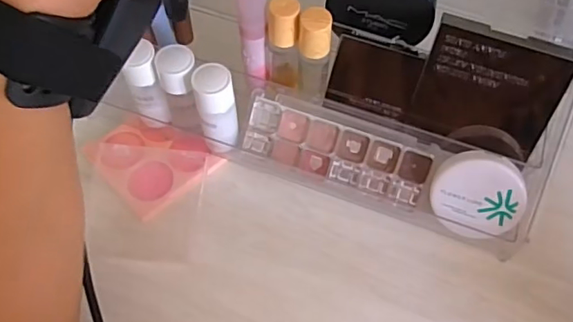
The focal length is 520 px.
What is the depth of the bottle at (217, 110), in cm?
34.6
